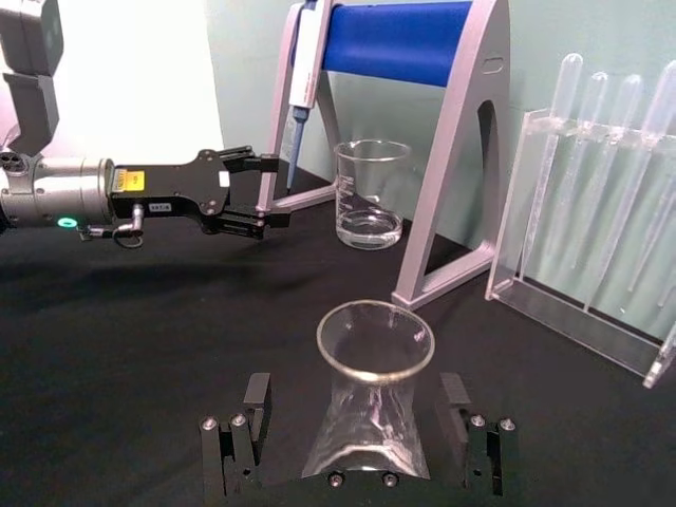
distance from camera to the flask @ 375,348, in cm? Just the number. 18.8
Estimate depth: the surface at 622,225. (Unit: cm) Just the number. 36.8
distance from camera to the surface at 146,200, in cm? Just the number. 34.5
Measure the straight-line distance from the flask @ 375,348 to the surface at 639,203. (Unit: cm) Just the number. 30.5
